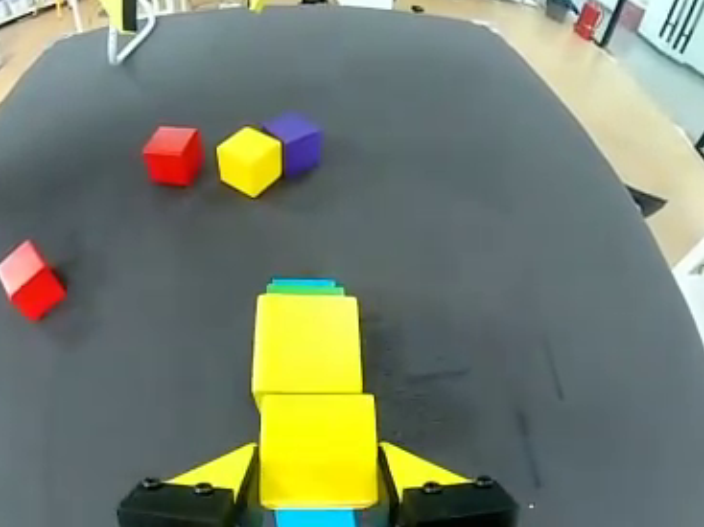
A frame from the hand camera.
Relative to the red cube @ (33, 286), the yellow cube @ (317, 439) in camera depth is closer.
Sliding the red cube @ (33, 286) over to the purple cube @ (292, 129) would move it in the image in this vertical direction: up.
The direction the red cube @ (33, 286) must move sideways to be horizontally centred in the image is right.
